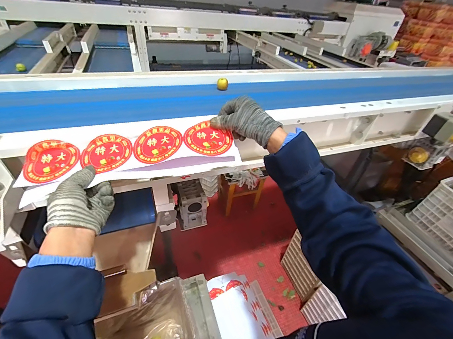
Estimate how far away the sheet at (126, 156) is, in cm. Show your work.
Edge pixels: (22, 168), (233, 138)
Physical size ≈ 38.3 cm
Size in pixels = √((233 − 22)² + (168 − 138)²) = 213 px
Focal length ≈ 220 px
Distance from the camera = focal length × physical size / size in pixels = 220 × 38.3 / 213 = 39.6 cm
